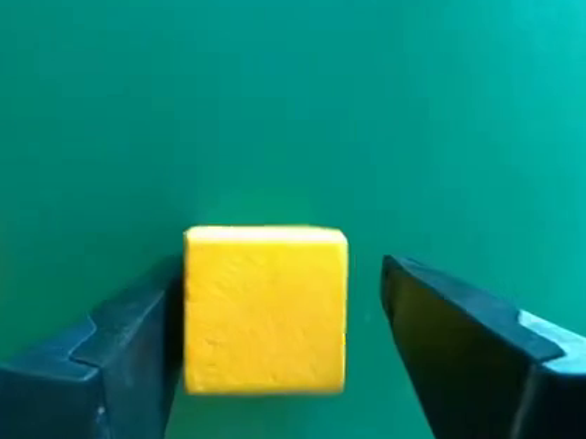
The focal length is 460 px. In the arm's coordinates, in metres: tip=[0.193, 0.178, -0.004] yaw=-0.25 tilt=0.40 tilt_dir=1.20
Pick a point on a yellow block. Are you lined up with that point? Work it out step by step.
Yellow block: pixel (264, 270)
Going straight down, the gripper lands at: (296, 273)
Error right in the image ~ -0.010 m
Error up in the image ~ 0.005 m
Image right, in the arm's axes = (cos(yaw), sin(yaw)) = (cos(-0.25), sin(-0.25)) = (0.969, -0.247)
Image up, in the arm's axes = (-sin(yaw), cos(yaw)) = (0.247, 0.969)
Move = error right * image right + error up * image up = -0.010 * (0.969, -0.247) + 0.005 * (0.247, 0.969) = (-0.008, 0.007) m
Target = tip + move = (0.193, 0.178) + (-0.008, 0.007) = (0.185, 0.185) m
Distance to move = sqrt((-0.008)**2 + 0.007**2) = 0.011 m
Lined up (within 0.02 m)? 0.011 < 0.02, so yes
